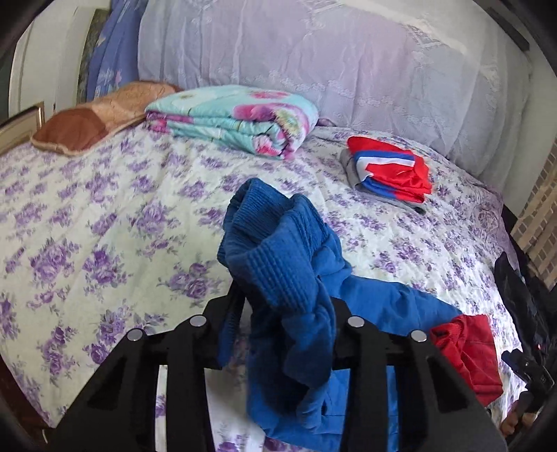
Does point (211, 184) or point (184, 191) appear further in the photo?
point (211, 184)

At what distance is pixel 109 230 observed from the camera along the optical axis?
0.642 feet

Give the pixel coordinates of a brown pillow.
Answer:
(91,122)

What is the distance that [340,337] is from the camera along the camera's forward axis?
72 millimetres

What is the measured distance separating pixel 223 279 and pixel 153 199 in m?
0.166

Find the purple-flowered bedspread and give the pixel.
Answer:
(87,226)

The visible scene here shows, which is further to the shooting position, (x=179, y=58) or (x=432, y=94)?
(x=179, y=58)

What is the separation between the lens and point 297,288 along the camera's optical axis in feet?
0.257

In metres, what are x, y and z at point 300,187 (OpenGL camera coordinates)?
(0.045, 0.076, -0.387)

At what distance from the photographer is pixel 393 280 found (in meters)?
0.272

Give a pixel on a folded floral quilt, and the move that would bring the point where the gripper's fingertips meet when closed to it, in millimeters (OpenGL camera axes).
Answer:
(237,118), offset (-90, 289, -313)

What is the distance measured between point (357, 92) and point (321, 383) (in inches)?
34.49

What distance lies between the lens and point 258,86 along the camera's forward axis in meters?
0.711

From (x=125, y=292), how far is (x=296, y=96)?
778 mm

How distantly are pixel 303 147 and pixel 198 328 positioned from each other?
615 millimetres

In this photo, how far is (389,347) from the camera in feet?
0.207

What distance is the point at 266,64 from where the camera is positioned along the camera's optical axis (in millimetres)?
645

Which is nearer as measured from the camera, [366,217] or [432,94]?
[366,217]

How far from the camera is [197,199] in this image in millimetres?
289

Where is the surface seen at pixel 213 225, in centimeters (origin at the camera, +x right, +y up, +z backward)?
(-7.6, 0.5, -25.3)
